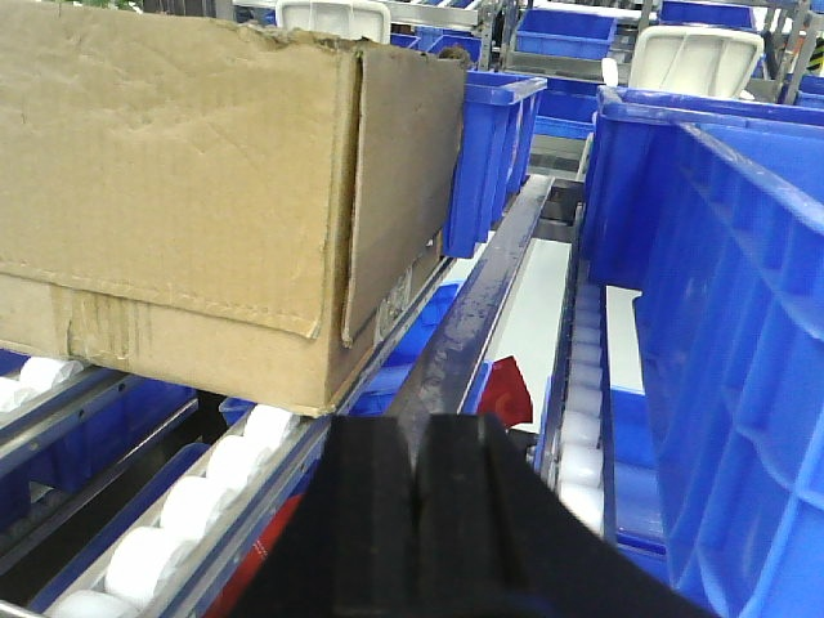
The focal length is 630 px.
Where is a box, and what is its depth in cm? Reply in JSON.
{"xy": [219, 209], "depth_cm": 31.2}
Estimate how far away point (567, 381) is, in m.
0.46
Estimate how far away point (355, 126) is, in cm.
29.9
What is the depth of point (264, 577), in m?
0.07
